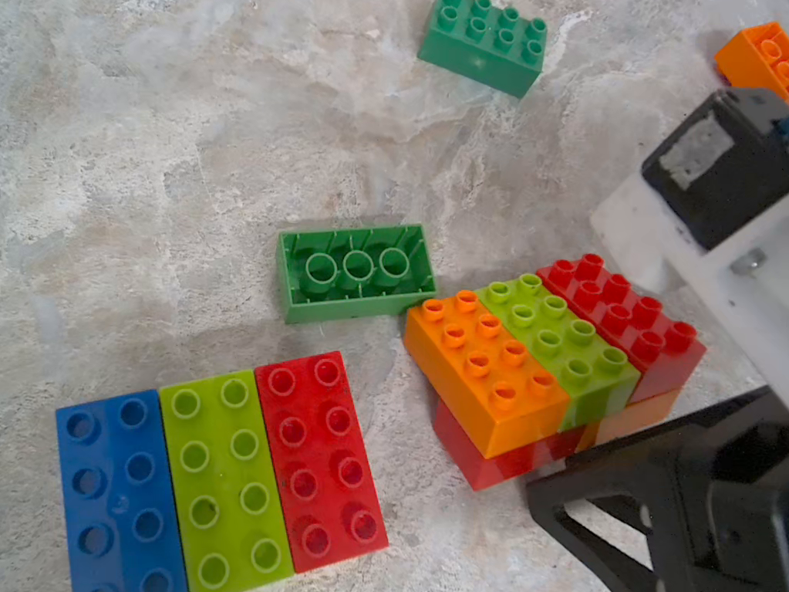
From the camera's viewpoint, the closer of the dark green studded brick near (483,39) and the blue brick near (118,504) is the blue brick.
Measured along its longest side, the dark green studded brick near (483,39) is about 6.3 centimeters.
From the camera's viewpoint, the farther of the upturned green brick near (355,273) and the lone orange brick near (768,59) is the lone orange brick.
